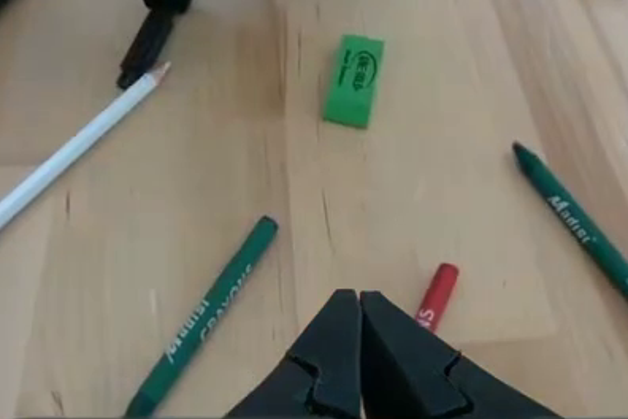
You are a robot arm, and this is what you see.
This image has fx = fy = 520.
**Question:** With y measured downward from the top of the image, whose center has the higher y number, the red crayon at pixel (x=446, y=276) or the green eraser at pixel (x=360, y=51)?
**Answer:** the red crayon

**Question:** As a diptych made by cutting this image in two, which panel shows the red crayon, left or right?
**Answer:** right

